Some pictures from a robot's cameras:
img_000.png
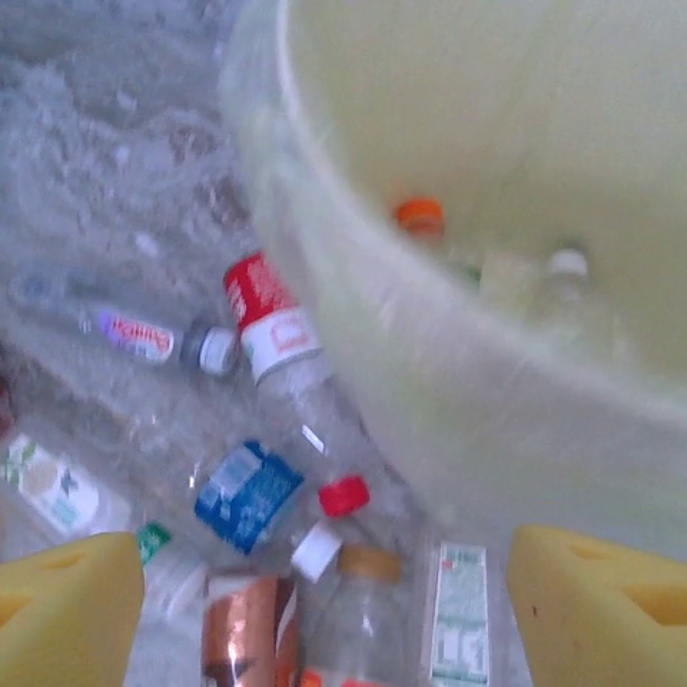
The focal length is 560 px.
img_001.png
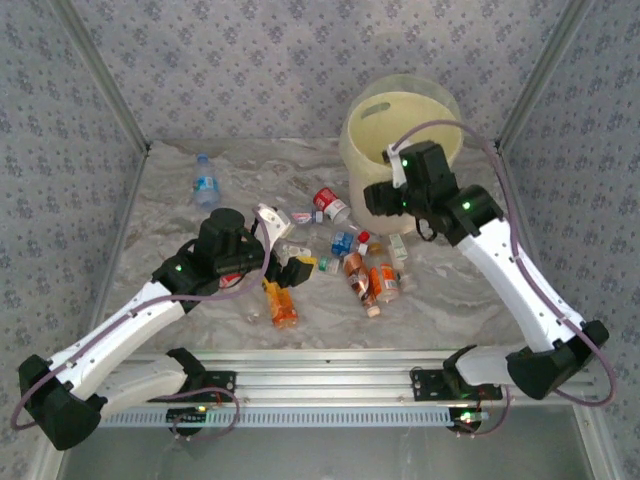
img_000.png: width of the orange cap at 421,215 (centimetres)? 3.3
